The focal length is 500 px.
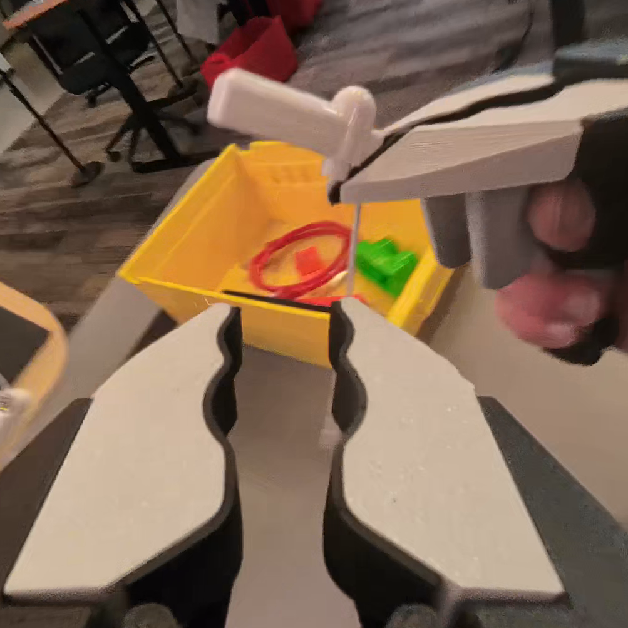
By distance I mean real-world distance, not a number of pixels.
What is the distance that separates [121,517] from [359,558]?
0.034 m

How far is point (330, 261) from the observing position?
55.7 centimetres

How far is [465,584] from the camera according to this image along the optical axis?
62 mm

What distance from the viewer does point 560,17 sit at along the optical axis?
1.543 metres

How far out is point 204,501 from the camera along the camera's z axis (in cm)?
7.1

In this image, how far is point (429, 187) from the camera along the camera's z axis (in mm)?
144

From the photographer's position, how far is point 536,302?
0.674 ft

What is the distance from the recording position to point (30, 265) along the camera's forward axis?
2.666 metres

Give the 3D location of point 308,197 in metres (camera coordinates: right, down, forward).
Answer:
(-0.010, -0.131, 0.593)

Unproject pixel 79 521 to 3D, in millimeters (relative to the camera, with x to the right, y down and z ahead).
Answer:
(-33, 29, 67)

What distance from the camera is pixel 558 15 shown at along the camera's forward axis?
1.538 metres

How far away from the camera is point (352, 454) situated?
0.080 m

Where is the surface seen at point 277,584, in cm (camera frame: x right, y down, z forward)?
(-2.8, 19.4, 34.5)
